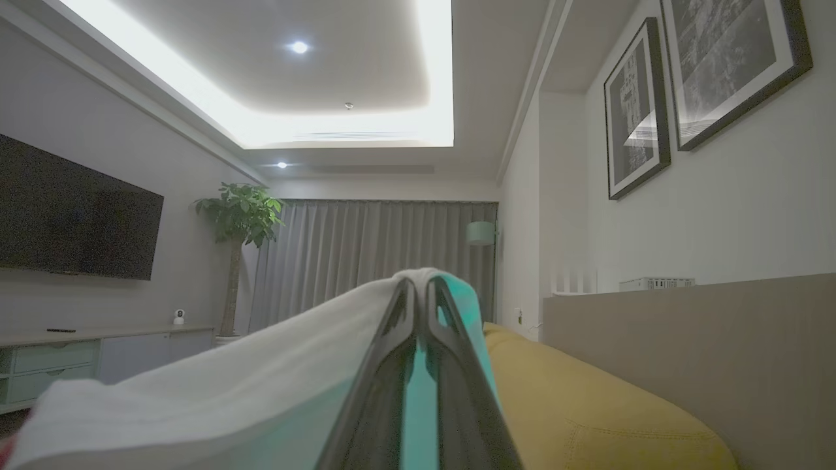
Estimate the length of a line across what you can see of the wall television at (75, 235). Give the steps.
Real span: about 74.8 cm
Opposite edges: (72, 275), (82, 165)
Apparent span = sqrt((82 - 72)^2 + (275 - 165)^2) = 110 px
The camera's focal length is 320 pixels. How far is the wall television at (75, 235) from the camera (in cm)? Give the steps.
Distance = focal length * real span / apparent span = 320 * 74.8 / 110 = 217.6 cm
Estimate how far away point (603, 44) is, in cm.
160.4
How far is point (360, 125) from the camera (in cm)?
323.9
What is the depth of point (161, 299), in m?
2.796
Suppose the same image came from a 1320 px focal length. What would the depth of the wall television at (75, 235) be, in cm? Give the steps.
Distance = focal length * real span / apparent span = 1320 * 74.8 / 110 = 897.6 cm
